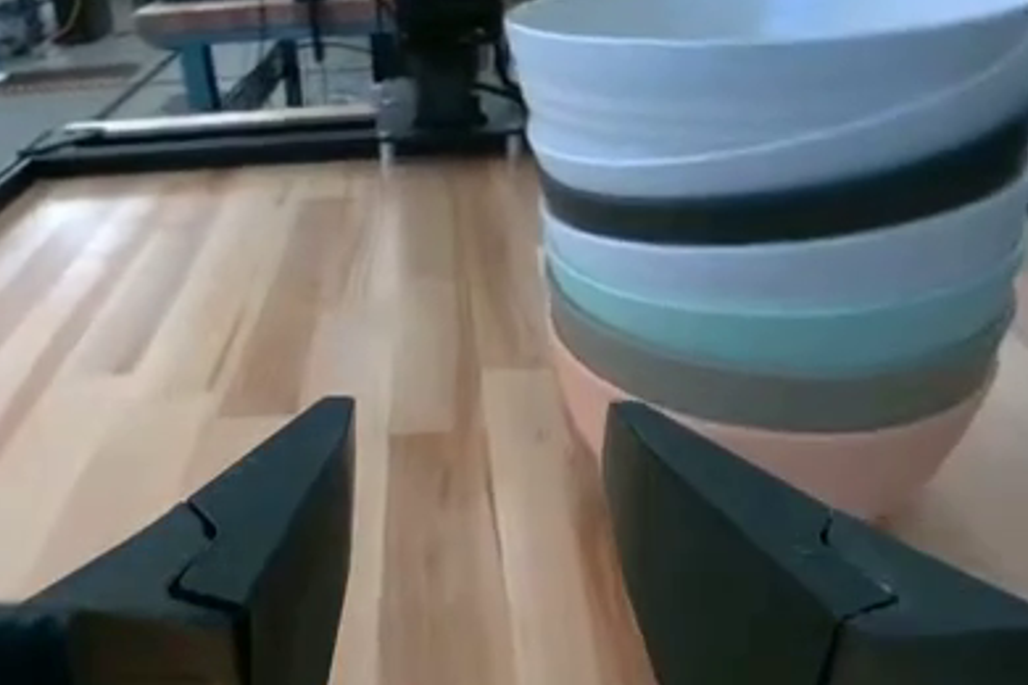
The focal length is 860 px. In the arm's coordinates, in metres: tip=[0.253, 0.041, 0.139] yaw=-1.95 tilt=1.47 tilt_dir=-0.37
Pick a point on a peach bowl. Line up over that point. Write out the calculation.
Peach bowl: pixel (865, 470)
Spot straight below the gripper: below the image
Error right in the image ≈ 0.117 m
Error up in the image ≈ 0.118 m
Image right, in the arm's axes = (cos(yaw), sin(yaw)) = (cos(-1.95), sin(-1.95)) = (-0.370, -0.929)
Image up, in the arm's axes = (-sin(yaw), cos(yaw)) = (0.929, -0.370)
Move = error right × image right + error up × image up = 0.117 × (-0.370, -0.929) + 0.118 × (0.929, -0.370) = (0.066, -0.152) m
New position = tip + move = (0.253, 0.041) + (0.066, -0.152) = (0.319, -0.111) m
Length of the move = √(0.066² + (-0.152)²) = 0.166 m
Lined up already (within 0.02 m)? 0.166 ≥ 0.02, so no
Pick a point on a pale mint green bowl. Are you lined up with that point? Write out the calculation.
Pale mint green bowl: pixel (828, 343)
Spot straight below the gripper: below the image
Error right in the image ≈ 0.097 m
Error up in the image ≈ 0.113 m
Image right, in the arm's axes = (cos(yaw), sin(yaw)) = (cos(-1.95), sin(-1.95)) = (-0.370, -0.929)
Image up, in the arm's axes = (-sin(yaw), cos(yaw)) = (0.929, -0.370)
Move = error right × image right + error up × image up = 0.097 × (-0.370, -0.929) + 0.113 × (0.929, -0.370) = (0.069, -0.132) m
New position = tip + move = (0.253, 0.041) + (0.069, -0.132) = (0.322, -0.091) m
Length of the move = √(0.069² + (-0.132)²) = 0.149 m
Lined up (within 0.02 m)? 0.149 ≥ 0.02, so no
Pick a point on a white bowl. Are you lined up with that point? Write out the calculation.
White bowl: pixel (871, 270)
Spot straight below the gripper: below the image
Error right in the image ≈ 0.106 m
Error up in the image ≈ 0.113 m
Image right, in the arm's axes = (cos(yaw), sin(yaw)) = (cos(-1.95), sin(-1.95)) = (-0.370, -0.929)
Image up, in the arm's axes = (-sin(yaw), cos(yaw)) = (0.929, -0.370)
Move = error right × image right + error up × image up = 0.106 × (-0.370, -0.929) + 0.113 × (0.929, -0.370) = (0.066, -0.140) m
New position = tip + move = (0.253, 0.041) + (0.066, -0.140) = (0.319, -0.099) m
Length of the move = √(0.066² + (-0.140)²) = 0.155 m
Lined up (within 0.02 m)? 0.155 ≥ 0.02, so no
